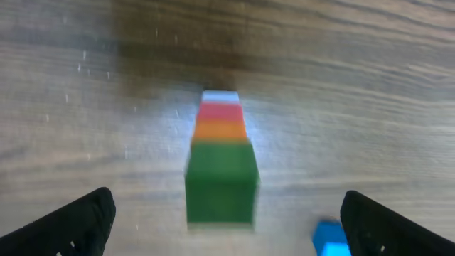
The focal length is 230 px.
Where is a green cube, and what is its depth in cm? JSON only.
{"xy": [221, 181], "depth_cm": 8.1}
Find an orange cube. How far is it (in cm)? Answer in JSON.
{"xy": [220, 130], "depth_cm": 10.8}
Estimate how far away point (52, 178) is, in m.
0.205
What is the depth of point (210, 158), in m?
0.089
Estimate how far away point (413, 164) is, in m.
0.200
